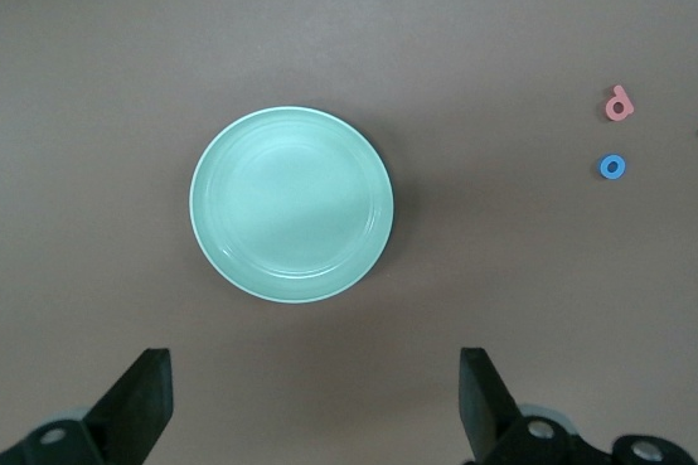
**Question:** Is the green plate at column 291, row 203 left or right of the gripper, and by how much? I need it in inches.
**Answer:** Left: 1.9 inches

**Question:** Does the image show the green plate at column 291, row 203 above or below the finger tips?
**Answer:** Above

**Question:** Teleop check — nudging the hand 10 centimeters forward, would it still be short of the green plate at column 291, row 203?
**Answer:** Yes

